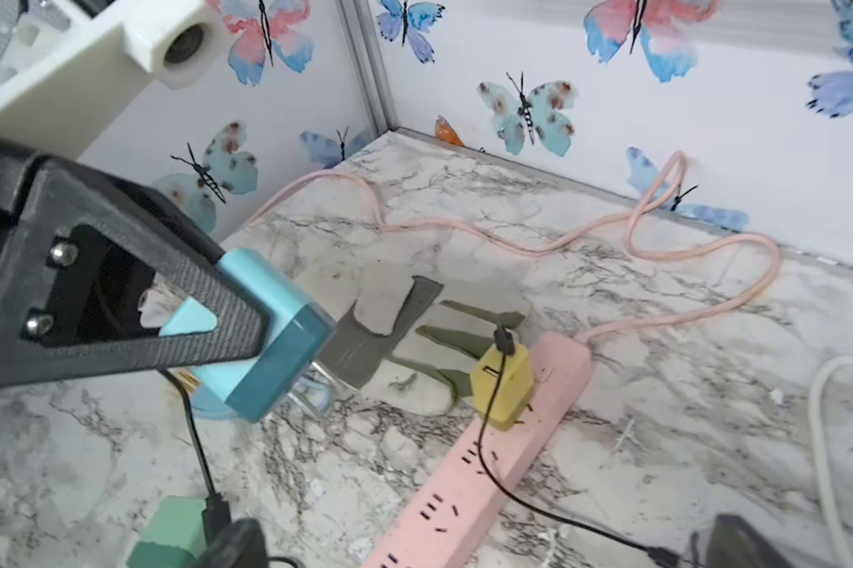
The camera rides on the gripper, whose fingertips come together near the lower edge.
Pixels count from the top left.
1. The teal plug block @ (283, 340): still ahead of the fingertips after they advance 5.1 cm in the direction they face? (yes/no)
yes
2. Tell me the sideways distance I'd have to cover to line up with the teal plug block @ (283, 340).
6.1 cm left, more or less.
